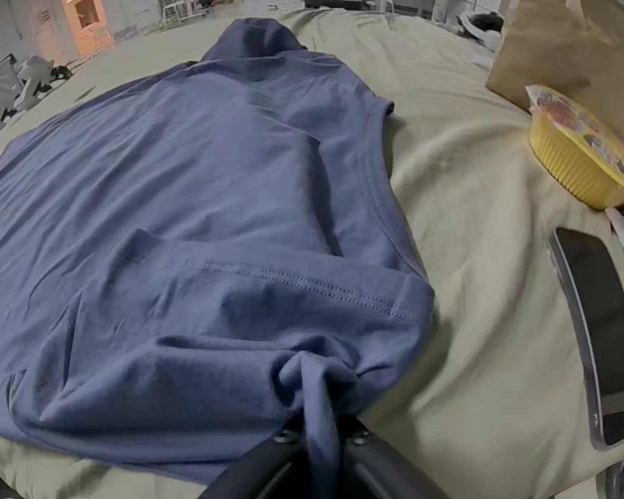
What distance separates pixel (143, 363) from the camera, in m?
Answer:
0.104
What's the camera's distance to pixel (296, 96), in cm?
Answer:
27.7
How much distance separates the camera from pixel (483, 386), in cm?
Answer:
11.2
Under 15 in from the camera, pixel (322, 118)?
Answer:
yep
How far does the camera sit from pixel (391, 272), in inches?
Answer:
5.2
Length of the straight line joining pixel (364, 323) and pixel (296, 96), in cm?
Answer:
25.1
